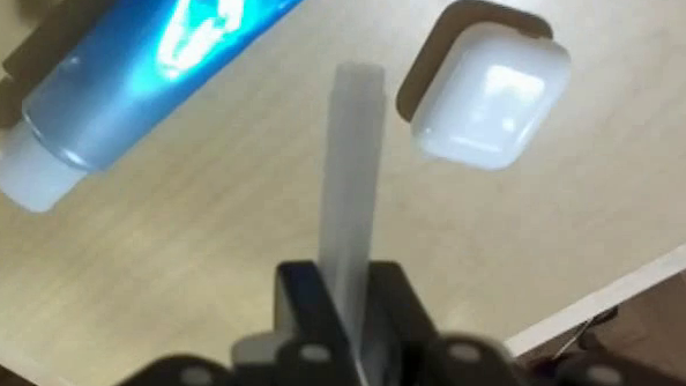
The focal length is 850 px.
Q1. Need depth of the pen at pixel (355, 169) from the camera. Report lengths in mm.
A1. 164 millimetres

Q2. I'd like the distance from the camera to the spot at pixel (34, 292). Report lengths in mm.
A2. 367 millimetres

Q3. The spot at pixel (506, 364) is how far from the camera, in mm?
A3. 131 millimetres

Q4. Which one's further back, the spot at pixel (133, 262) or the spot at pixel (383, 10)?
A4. The spot at pixel (133, 262)

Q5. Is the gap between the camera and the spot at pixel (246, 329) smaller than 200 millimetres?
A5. No

